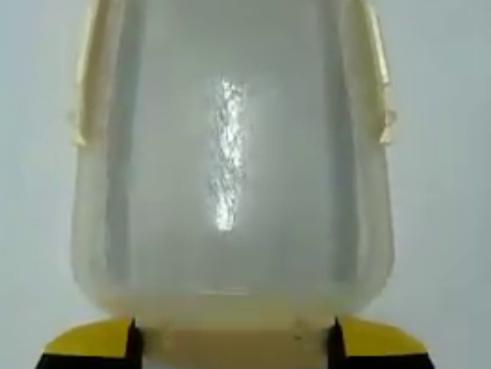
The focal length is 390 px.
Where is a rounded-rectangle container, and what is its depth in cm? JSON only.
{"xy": [234, 119], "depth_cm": 17.1}
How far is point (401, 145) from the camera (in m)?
0.179
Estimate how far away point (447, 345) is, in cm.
15.3
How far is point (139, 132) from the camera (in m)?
0.167
